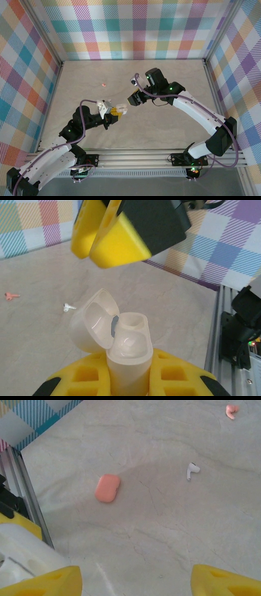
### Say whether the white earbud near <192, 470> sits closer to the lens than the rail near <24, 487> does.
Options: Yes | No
Yes

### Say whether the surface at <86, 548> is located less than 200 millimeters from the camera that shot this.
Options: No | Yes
No

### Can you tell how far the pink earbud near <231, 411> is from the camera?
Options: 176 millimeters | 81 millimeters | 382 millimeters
382 millimeters

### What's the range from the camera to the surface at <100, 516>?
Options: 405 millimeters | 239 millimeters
405 millimeters

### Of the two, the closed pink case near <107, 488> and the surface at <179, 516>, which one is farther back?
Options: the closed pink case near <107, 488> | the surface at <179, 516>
the closed pink case near <107, 488>

